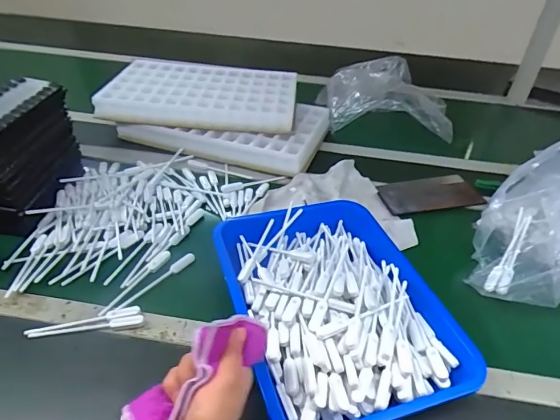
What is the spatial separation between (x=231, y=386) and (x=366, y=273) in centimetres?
28.4

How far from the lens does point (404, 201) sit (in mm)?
802

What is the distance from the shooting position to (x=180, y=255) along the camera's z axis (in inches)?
26.49

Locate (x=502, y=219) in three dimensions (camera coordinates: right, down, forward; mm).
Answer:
(376, 16, 715)

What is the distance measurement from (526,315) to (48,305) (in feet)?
2.322

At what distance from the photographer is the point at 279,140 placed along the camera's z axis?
84.7 centimetres

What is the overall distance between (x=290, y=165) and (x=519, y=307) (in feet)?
1.500

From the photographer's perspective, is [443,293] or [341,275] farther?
[443,293]

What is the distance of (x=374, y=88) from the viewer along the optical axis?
3.533 ft

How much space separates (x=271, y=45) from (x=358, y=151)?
2.273ft

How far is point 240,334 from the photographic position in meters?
0.422

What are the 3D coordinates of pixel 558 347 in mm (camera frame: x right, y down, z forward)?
(417, 205, 635)

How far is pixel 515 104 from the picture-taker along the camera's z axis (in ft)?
3.882

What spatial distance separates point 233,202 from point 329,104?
0.397m

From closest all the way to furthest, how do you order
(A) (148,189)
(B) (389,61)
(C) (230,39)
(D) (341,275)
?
(D) (341,275)
(A) (148,189)
(B) (389,61)
(C) (230,39)

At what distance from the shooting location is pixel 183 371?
16.01 inches

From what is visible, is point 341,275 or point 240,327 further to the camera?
point 341,275

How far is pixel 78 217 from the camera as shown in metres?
0.696

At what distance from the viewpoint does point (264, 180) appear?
82.8cm

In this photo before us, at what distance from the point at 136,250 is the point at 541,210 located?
0.658m

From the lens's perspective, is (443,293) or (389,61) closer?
(443,293)

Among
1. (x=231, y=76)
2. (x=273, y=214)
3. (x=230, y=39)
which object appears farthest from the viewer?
(x=230, y=39)

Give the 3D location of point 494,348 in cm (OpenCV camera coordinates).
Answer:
(33.8, 21.7, 66.7)
